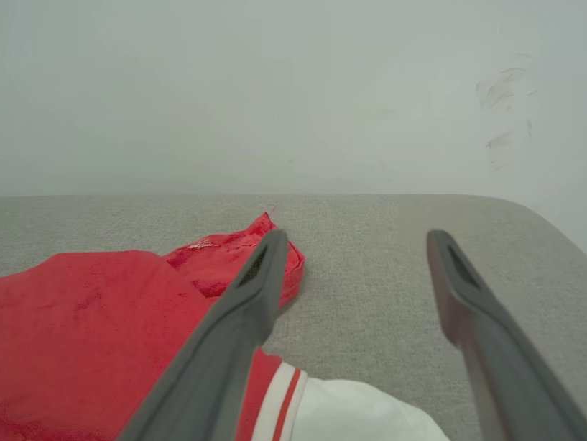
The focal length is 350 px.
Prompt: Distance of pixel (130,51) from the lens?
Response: The camera is 550 mm from pixel (130,51).

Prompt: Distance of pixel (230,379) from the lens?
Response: The camera is 74 mm from pixel (230,379).

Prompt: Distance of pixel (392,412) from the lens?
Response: The camera is 183 mm from pixel (392,412).

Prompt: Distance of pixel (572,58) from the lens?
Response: The camera is 491 mm from pixel (572,58).

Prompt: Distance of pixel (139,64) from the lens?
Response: The camera is 559 mm from pixel (139,64).

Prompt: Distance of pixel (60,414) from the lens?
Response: The camera is 194 mm from pixel (60,414).

